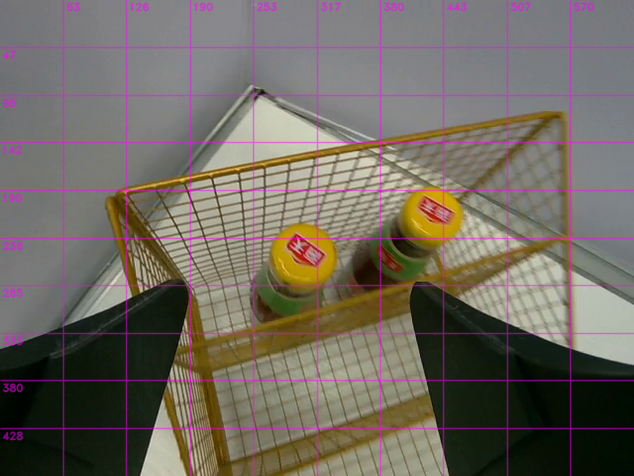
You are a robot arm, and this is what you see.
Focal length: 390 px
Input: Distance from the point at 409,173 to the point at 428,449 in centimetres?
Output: 31 centimeters
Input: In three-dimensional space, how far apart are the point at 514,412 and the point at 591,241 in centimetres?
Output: 51 centimeters
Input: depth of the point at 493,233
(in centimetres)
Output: 47 centimeters
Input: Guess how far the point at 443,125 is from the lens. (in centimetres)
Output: 44 centimeters
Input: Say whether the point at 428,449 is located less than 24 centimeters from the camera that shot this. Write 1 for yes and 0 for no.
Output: 0
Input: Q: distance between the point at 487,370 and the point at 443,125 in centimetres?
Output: 41 centimeters
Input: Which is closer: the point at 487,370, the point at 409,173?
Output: the point at 487,370
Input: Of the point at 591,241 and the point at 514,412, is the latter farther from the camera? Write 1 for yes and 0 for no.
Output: 0
